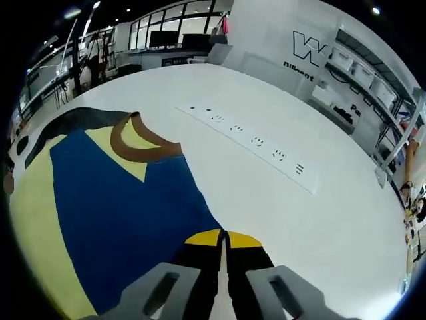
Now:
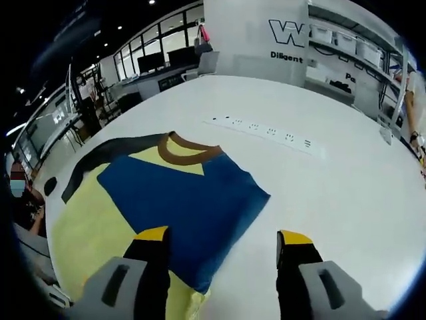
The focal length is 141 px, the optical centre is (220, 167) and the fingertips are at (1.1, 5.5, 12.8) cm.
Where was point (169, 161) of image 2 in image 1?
[115, 150]
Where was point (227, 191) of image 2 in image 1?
[166, 211]
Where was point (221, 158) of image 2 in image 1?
[175, 161]
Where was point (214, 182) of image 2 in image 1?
[155, 193]
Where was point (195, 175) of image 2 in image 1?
[134, 177]
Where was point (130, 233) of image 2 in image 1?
[56, 226]
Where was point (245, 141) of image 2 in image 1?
[219, 145]
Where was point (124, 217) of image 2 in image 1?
[56, 204]
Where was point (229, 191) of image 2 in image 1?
[168, 213]
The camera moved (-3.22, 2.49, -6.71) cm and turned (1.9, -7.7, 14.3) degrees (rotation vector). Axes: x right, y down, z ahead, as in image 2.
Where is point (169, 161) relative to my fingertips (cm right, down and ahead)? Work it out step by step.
Same point in image 1: (115, 150)
Lens distortion: too large to triangulate
Depth ≈ 23.8 cm
Right of the camera ≈ -9.2 cm
Down from the camera ≈ -1.0 cm
Offset = (right, down, depth) − fingertips = (-9.2, -1.0, 23.8) − (1.1, 5.5, 12.8) = (-10.3, -6.5, 11.0) cm
Would closing now pinch that exact spot? no
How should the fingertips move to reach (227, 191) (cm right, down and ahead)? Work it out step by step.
Same point in image 1: (166, 211)
Lens distortion: too large to triangulate
Depth ≈ 19.0 cm
Right of the camera = (x − centre x) × depth ÷ focal length = (227 − 220) × 19.0 ÷ 141 = 0.9 cm
Down from the camera = (y − centre y) × depth ÷ focal length = (191 − 167) × 19.0 ÷ 141 = 3.2 cm
Offset = (right, down, depth) − fingertips = (0.9, 3.2, 19.0) − (1.1, 5.5, 12.8) = (-0.2, -2.3, 6.2) cm
Would closing now pinch that exact spot? no
